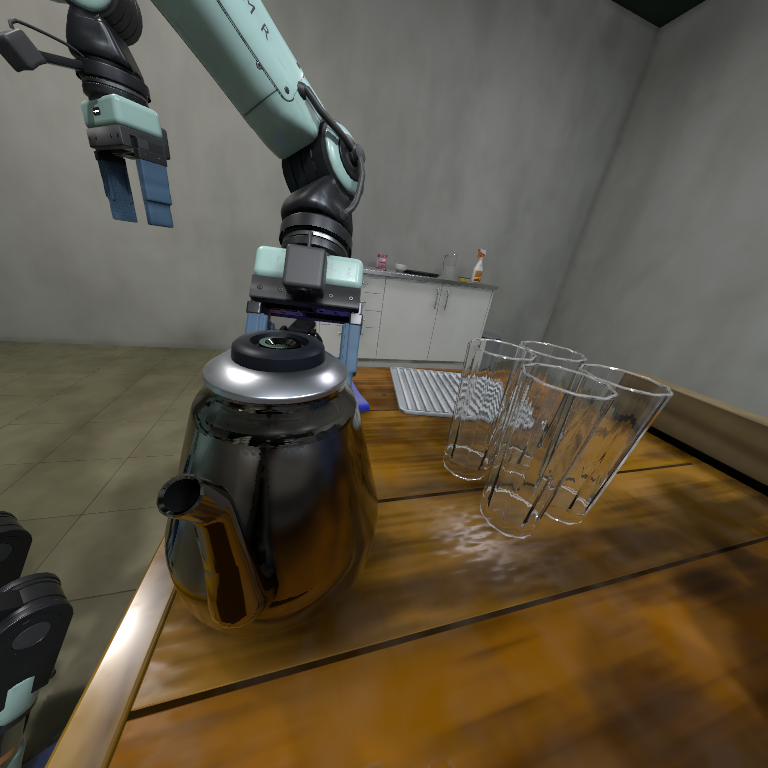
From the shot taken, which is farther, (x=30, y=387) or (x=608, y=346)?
(x=608, y=346)

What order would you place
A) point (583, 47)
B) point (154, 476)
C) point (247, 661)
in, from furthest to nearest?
1. point (583, 47)
2. point (154, 476)
3. point (247, 661)

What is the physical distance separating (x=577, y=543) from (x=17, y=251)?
3353 mm

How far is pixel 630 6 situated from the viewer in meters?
2.187

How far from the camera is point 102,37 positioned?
0.317 m

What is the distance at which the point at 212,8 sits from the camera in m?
0.173

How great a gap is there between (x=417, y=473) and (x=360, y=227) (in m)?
2.530

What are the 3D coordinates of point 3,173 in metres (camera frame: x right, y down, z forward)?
(-2.398, -1.327, 1.744)

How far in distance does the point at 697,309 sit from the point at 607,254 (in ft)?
3.131

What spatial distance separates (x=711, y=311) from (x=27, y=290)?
498.4 cm

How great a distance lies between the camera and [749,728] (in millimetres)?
172

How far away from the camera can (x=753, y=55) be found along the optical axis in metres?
1.843

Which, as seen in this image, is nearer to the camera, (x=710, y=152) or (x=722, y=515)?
(x=722, y=515)

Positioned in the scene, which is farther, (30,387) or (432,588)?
(30,387)

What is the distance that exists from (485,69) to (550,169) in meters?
0.990

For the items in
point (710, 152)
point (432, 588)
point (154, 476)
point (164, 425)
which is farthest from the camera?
point (710, 152)

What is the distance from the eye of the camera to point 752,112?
72.63 inches

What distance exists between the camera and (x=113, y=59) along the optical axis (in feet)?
1.070

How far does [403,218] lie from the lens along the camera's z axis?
244.7cm

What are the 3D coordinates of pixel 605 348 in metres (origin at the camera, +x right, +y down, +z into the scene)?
(2.178, -0.349, 2.721)

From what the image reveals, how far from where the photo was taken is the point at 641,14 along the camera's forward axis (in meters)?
2.236

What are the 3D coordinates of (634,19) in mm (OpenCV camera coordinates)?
(2041, -2969, 2255)

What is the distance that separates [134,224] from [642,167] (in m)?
4.176
